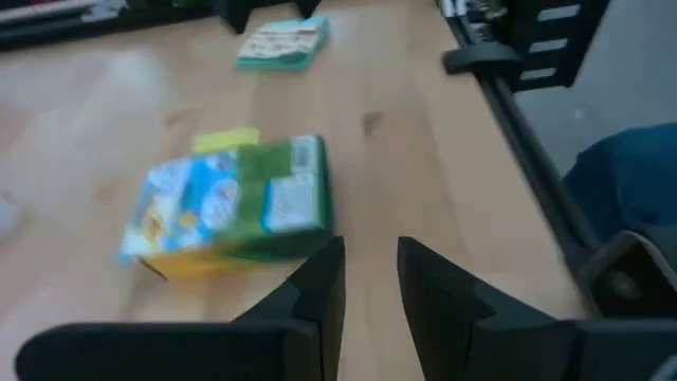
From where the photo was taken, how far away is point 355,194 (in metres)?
0.219

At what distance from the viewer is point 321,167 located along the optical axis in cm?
19.9

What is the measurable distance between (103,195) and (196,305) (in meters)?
0.138

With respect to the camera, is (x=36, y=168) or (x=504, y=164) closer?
(x=504, y=164)

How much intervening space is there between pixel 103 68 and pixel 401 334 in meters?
0.455

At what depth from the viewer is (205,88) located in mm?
336

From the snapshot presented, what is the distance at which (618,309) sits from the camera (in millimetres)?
128

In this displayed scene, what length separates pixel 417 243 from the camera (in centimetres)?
9.9

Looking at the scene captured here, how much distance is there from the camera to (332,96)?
29.2cm

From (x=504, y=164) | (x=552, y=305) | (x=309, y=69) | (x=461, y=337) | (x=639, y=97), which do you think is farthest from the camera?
(x=639, y=97)

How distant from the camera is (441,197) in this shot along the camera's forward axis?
0.676 ft

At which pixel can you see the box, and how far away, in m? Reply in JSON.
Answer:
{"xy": [238, 207], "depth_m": 0.188}

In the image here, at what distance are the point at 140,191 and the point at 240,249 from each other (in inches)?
4.99

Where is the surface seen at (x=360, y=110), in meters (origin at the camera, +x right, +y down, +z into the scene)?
(0.015, -0.066, 0.274)

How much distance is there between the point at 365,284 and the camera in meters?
0.178

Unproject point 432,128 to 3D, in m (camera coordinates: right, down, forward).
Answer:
(0.066, -0.047, 0.247)

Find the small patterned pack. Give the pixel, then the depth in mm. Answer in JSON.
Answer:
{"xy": [282, 42], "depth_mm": 347}

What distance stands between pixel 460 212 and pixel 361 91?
5.68 inches

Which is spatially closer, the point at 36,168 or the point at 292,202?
the point at 292,202
